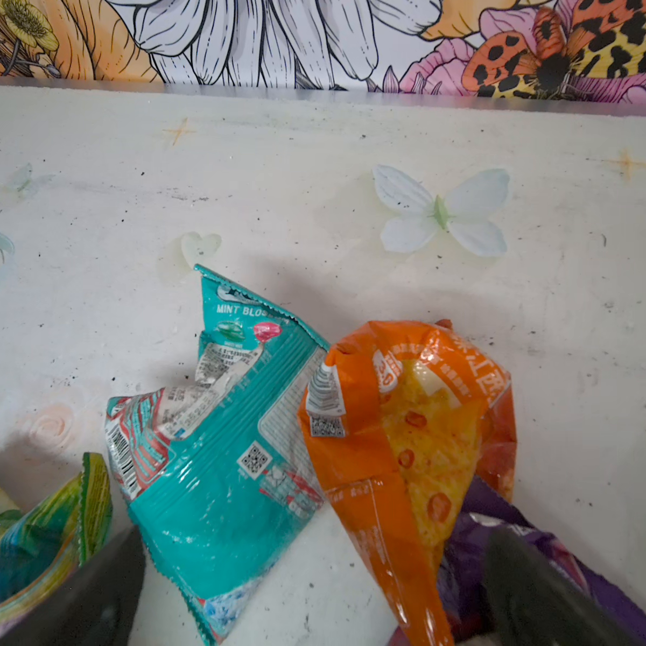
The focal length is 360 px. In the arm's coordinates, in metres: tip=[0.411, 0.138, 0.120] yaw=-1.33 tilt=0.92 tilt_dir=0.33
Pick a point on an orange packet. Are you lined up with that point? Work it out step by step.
Orange packet: at (408, 407)
Going straight down, the gripper lands at: (334, 538)
Offset right in the picture ≈ 0.037 m
Offset up in the picture ≈ 0.050 m
Picture right, in the arm's axes = (cos(yaw), sin(yaw)) = (cos(-1.33), sin(-1.33)) = (0.238, -0.971)
Picture up, in the arm's axes = (-sin(yaw), cos(yaw)) = (0.971, 0.238)
Move = offset right · picture right + offset up · picture up = 0.037 · (0.238, -0.971) + 0.050 · (0.971, 0.238) = (0.057, -0.024) m
Target = tip + move = (0.411, 0.138) + (0.057, -0.024) = (0.468, 0.114) m
Length of the move = √(0.057² + (-0.024)²) = 0.062 m
Lined up (within 0.02 m)? 0.062 ≥ 0.02, so no
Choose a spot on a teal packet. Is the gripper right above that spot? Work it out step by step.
Teal packet: at (207, 449)
Going straight down, the gripper lands at: (334, 538)
Offset right in the picture ≈ -0.051 m
Offset up in the picture ≈ 0.034 m
Picture right, in the arm's axes = (cos(yaw), sin(yaw)) = (cos(-1.33), sin(-1.33)) = (0.238, -0.971)
Picture up, in the arm's axes = (-sin(yaw), cos(yaw)) = (0.971, 0.238)
Move = offset right · picture right + offset up · picture up = -0.051 · (0.238, -0.971) + 0.034 · (0.971, 0.238) = (0.021, 0.058) m
Target = tip + move = (0.411, 0.138) + (0.021, 0.058) = (0.432, 0.196) m
Length of the move = √(0.021² + 0.058²) = 0.062 m
Lined up (within 0.02 m)? 0.062 ≥ 0.02, so no
